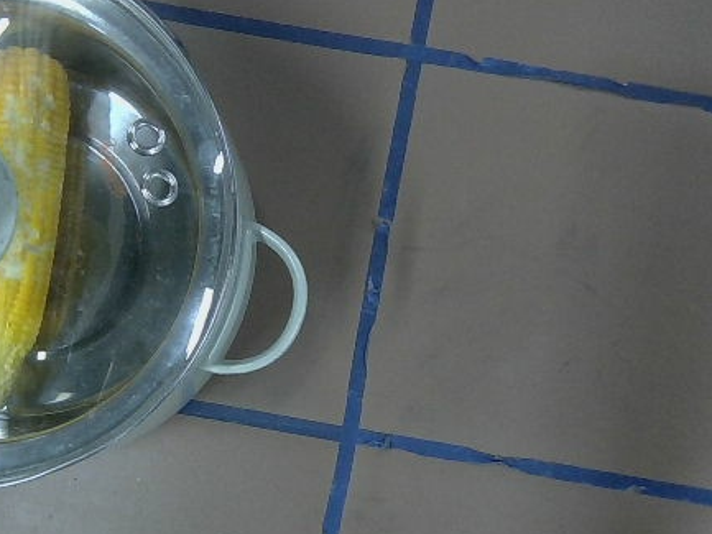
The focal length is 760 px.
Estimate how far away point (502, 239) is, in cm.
46.7
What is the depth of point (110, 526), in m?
0.468
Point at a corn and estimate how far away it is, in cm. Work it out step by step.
Pixel: (20, 87)
Edges: (5, 403), (20, 47)
Size in pixels = √((20 - 5)² + (403 - 47)²) = 356 px
Real size ≈ 18.2 cm
Distance = focal length · real size / size in pixels = 760 · 18.2 / 356 = 38.9 cm
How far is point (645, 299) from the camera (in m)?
0.465
